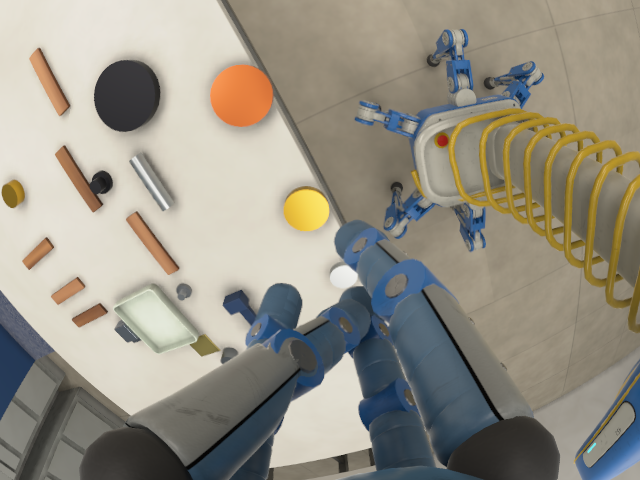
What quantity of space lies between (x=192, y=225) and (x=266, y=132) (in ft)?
0.603

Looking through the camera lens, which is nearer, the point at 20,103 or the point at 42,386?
the point at 20,103

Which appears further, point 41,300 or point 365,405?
point 41,300

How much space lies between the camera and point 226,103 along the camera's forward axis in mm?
382

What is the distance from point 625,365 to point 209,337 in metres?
3.530

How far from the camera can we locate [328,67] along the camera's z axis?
1.006 metres

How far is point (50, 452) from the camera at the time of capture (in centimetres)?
138.0

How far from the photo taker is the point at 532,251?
4.618 ft

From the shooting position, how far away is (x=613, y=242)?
0.388m

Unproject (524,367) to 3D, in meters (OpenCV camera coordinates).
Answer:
(1.426, 0.889, 1.902)

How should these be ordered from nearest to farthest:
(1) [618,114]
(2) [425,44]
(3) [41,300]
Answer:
(3) [41,300] < (2) [425,44] < (1) [618,114]

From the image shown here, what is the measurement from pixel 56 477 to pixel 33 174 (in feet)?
7.510

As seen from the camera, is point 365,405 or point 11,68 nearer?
point 365,405

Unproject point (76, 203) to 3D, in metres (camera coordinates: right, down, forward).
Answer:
(-0.408, -0.061, 0.452)

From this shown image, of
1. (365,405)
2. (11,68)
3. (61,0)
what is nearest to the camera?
(365,405)

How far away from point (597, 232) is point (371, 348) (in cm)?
61.8

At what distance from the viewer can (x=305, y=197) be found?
17.83 inches

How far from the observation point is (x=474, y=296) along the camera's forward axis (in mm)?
1527

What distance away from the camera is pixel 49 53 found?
1.070 ft

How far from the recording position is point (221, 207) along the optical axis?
1.543ft

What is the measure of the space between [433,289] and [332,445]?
3.219 ft

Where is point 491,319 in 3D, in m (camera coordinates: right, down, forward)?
(0.938, 0.435, 1.621)

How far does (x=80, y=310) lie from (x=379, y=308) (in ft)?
2.388
